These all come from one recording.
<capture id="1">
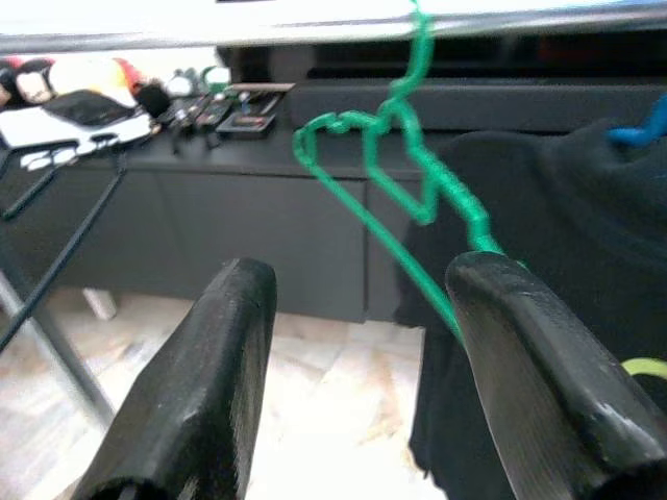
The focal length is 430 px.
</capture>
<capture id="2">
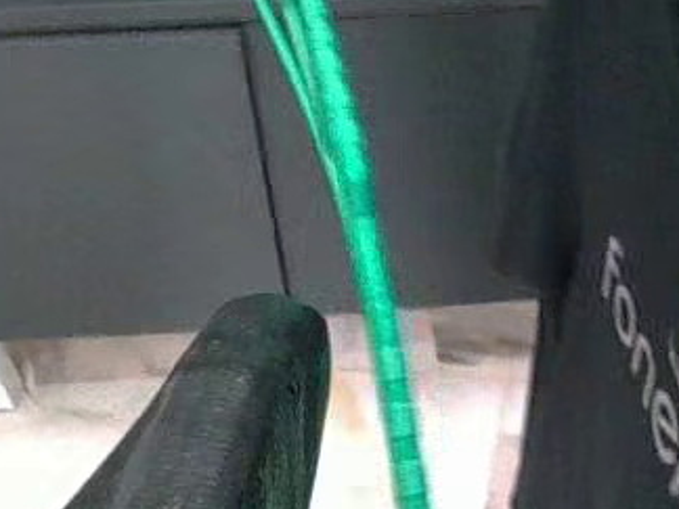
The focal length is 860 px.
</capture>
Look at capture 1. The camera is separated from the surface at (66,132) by 32.3 in.
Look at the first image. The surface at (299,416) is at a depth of 37.1 in.
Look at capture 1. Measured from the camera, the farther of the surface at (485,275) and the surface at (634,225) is the surface at (634,225).
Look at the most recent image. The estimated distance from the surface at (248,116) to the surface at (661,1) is 18.9 in.
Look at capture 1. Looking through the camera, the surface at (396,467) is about 33.3 in away.
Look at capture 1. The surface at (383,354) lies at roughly 41.8 in from the camera.
